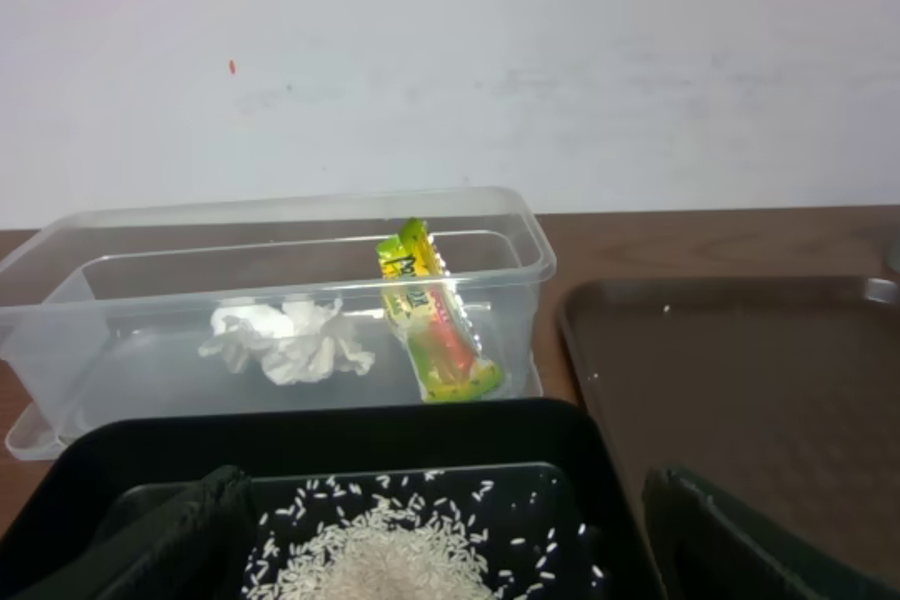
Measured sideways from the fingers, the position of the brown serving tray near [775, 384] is 8.6 inches to the right.
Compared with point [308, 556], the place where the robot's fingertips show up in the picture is higher.
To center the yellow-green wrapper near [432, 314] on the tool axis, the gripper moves 0.3 inches to the left and 2.8 inches down.
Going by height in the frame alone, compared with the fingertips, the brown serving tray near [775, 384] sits higher.
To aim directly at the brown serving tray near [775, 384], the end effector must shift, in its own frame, down.
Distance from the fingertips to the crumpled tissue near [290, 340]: 9.1 inches.
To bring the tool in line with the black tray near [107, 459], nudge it left.
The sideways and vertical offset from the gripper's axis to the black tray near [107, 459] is 7.1 inches to the left and 5.1 inches down.
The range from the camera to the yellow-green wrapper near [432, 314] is 12.2 inches.
